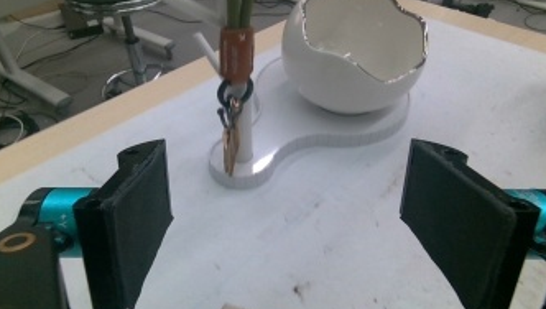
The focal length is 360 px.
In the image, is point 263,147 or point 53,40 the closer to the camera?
point 263,147

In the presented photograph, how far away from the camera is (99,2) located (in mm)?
945

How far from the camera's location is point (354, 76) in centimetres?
29.9

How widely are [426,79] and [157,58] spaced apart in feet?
4.835

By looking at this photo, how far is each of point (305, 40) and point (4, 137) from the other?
1.385m

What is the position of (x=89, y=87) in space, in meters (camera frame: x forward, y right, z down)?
(1.494, -0.787, -0.286)

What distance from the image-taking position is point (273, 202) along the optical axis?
29.4cm

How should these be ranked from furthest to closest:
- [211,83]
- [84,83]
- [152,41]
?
[152,41] > [84,83] > [211,83]

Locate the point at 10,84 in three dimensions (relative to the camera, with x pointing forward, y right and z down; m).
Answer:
(1.458, -1.116, -0.298)

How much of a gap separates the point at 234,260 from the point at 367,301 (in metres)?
0.094

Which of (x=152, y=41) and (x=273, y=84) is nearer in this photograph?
(x=273, y=84)

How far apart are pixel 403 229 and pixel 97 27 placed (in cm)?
203.8

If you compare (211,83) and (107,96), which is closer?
(211,83)

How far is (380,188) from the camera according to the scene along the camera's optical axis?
311 mm

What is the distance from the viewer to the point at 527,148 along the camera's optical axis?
1.167 ft

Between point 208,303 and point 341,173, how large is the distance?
160 mm

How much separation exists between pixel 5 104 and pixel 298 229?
1591 mm

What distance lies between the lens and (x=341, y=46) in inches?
15.22

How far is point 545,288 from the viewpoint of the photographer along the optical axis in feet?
0.819

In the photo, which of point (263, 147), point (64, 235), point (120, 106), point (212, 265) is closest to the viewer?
point (64, 235)

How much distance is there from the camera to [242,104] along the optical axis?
0.256 m

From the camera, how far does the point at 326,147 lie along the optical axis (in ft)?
1.139

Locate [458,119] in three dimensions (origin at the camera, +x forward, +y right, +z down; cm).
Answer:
(38.8, 19.6, -3.7)
